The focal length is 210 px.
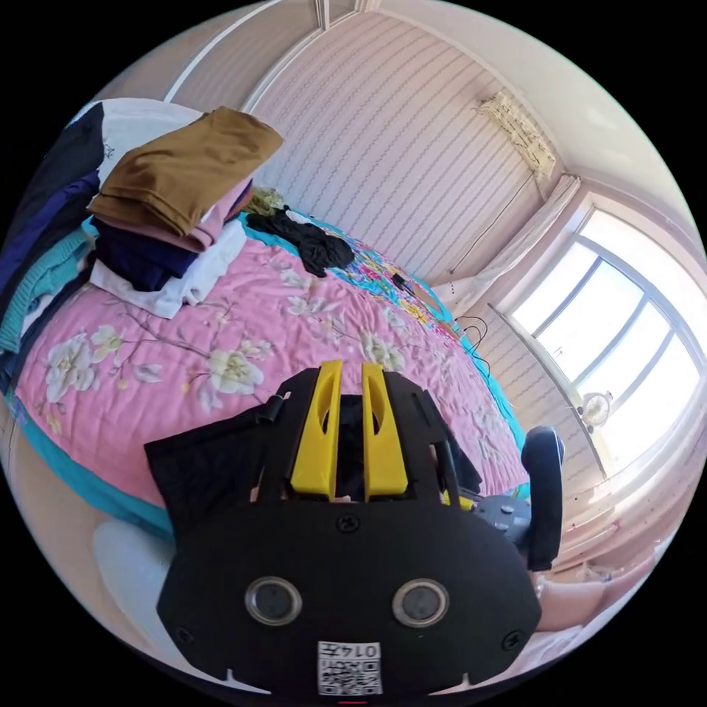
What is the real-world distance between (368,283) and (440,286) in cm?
138.9

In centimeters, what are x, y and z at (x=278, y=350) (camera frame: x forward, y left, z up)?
(43.3, 16.8, 2.3)

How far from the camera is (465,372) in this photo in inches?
40.01

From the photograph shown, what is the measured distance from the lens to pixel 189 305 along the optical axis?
0.354 meters

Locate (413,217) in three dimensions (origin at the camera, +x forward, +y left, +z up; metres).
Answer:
(1.753, -0.581, 1.443)

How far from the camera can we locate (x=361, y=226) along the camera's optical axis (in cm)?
181.7

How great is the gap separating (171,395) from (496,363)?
2.332 metres

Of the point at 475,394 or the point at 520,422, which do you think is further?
the point at 520,422

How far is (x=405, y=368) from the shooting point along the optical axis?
687 millimetres

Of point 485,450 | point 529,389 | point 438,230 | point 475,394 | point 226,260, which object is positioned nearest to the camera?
point 226,260

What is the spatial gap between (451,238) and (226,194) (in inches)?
91.54

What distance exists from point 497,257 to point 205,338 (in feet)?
8.830

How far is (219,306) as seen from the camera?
15.84 inches

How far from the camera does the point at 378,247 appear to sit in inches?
78.32

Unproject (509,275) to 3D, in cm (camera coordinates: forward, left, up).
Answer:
(183.7, -173.6, 95.6)

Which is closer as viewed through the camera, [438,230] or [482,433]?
[482,433]

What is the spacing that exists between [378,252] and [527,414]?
84.15 inches

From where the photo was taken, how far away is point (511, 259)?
1683 millimetres

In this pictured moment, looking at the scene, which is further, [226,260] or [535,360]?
[535,360]

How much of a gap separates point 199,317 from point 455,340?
4.667 ft

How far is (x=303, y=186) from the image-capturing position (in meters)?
1.483

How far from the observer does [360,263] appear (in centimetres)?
128.3

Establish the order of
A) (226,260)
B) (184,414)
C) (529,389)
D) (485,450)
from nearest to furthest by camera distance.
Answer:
(184,414) → (226,260) → (485,450) → (529,389)
